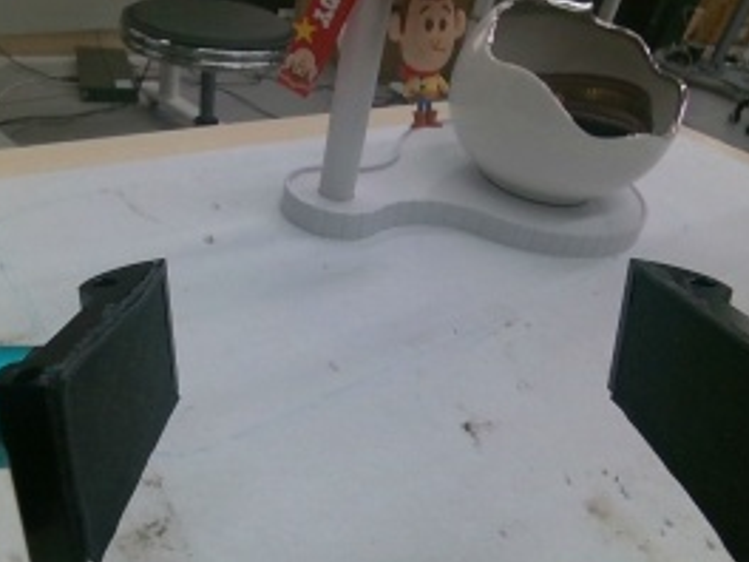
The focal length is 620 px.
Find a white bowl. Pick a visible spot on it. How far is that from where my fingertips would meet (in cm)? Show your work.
Where the fingertips would meet: pixel (393, 333), depth ≈ 11.4 cm
White bowl: pixel (563, 143), depth ≈ 32.9 cm
Forward = object depth - fingertip depth = 32.9 - 11.4 = 21.5 cm
Right of the fingertips ≈ 10.9 cm
Down from the fingertips ≈ -8.7 cm
Straight-line distance = √(forward² + right² + down²) = √(21.5² + 10.9² + (-8.7)²) = 25.6 cm
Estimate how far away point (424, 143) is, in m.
0.43
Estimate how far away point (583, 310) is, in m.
0.32
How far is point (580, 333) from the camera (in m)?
0.30
